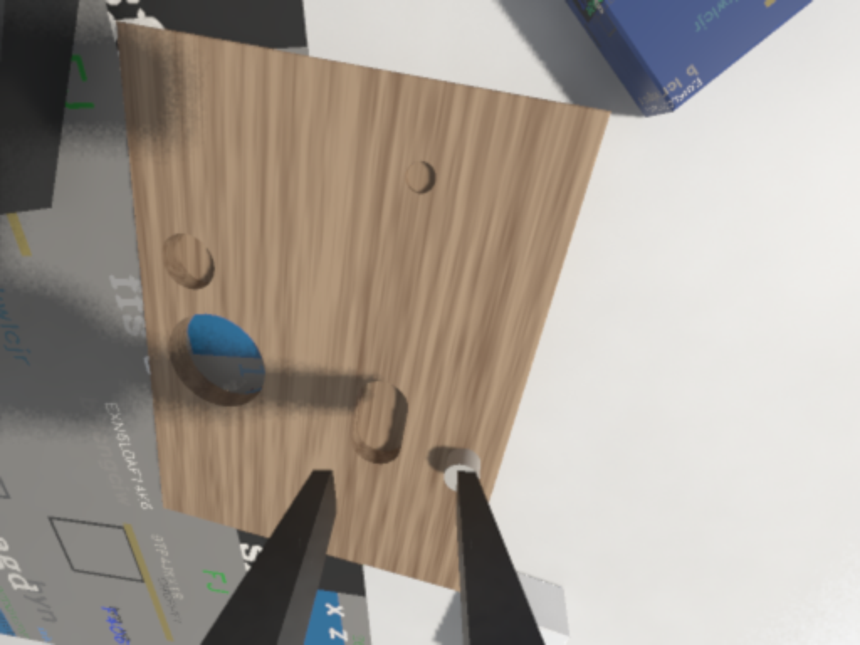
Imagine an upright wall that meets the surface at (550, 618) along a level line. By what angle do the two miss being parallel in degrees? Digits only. 0
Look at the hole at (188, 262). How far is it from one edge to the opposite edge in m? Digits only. 0.02
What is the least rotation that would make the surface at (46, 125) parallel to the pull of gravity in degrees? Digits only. 0
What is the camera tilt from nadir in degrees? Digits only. 24
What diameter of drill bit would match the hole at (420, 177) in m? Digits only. 0.01
